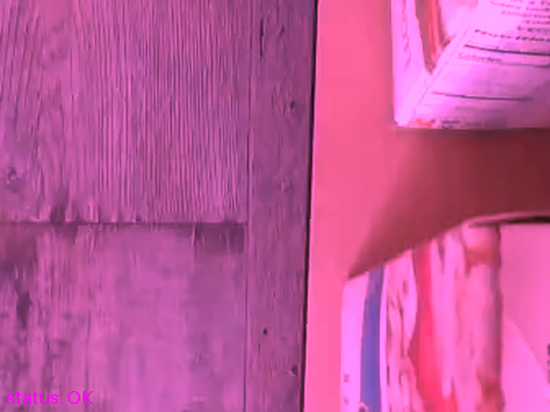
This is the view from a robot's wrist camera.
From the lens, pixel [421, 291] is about 19.0 centimetres away.
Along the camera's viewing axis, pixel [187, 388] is 42.2 centimetres out.
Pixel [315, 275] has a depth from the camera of 35.2 centimetres.
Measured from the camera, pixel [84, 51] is 44.5 centimetres away.
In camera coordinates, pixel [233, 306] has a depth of 42.7 centimetres.
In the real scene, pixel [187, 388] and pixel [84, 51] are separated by 15.4 centimetres, point to point.
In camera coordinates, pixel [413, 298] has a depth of 20.2 centimetres.
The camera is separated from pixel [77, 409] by 42.2 centimetres.
